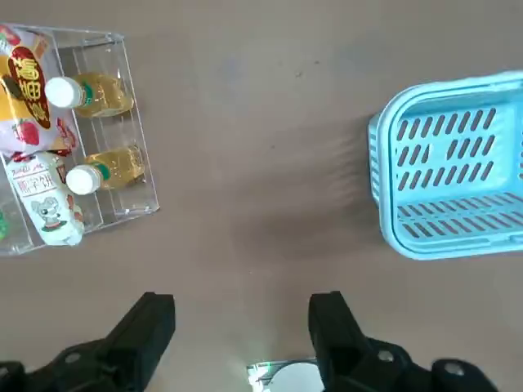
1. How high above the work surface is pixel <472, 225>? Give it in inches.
~5.0 inches
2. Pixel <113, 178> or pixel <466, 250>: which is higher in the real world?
pixel <466, 250>
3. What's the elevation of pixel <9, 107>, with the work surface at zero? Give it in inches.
~7.0 inches
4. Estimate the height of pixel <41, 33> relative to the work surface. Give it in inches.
~3.7 inches
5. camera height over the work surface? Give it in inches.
~23.1 inches
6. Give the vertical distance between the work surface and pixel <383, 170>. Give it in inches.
~7.0 inches
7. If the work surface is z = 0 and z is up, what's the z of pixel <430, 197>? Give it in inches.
~0.0 inches
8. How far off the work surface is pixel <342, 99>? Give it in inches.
~0.0 inches
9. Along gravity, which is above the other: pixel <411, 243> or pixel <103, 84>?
pixel <411, 243>
